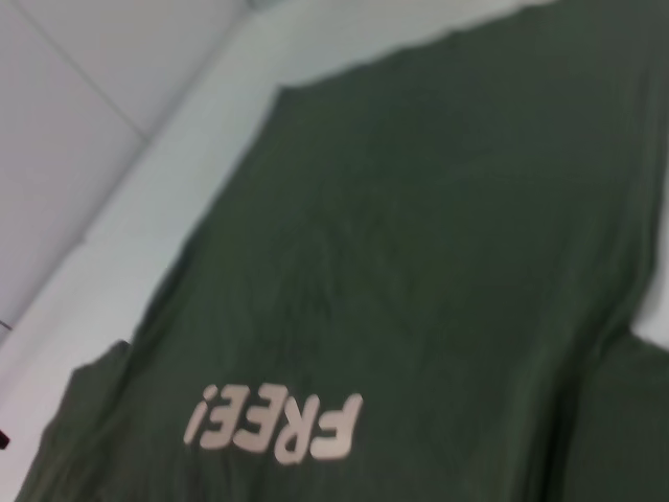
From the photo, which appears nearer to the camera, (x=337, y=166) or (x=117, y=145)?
(x=337, y=166)

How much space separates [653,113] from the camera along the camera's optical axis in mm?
469

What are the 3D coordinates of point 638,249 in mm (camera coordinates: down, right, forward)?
(-3, 184, 396)

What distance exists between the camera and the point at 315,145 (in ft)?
2.445

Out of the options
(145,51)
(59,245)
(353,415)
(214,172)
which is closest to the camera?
(353,415)

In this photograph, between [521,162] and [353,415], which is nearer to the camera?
[353,415]

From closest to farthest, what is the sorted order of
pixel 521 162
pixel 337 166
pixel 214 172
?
1. pixel 521 162
2. pixel 337 166
3. pixel 214 172

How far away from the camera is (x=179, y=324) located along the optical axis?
65.6 centimetres

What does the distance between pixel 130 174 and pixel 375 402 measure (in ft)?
2.500

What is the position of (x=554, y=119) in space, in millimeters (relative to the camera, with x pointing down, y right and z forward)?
(-111, 177, 528)

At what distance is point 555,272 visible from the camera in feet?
1.376

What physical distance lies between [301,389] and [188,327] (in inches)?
7.86

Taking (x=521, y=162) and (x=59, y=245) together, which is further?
(x=59, y=245)

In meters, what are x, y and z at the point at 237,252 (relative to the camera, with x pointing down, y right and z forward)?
(-0.002, -0.112, 0.686)

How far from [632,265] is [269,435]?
0.912ft

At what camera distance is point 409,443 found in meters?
0.397

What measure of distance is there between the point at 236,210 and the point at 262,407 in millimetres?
312

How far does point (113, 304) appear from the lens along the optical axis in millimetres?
778

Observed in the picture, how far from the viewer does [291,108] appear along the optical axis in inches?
33.81

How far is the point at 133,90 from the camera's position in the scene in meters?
1.112

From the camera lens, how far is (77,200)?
1022mm

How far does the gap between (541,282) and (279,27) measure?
0.848m

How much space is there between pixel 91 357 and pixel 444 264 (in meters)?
0.446
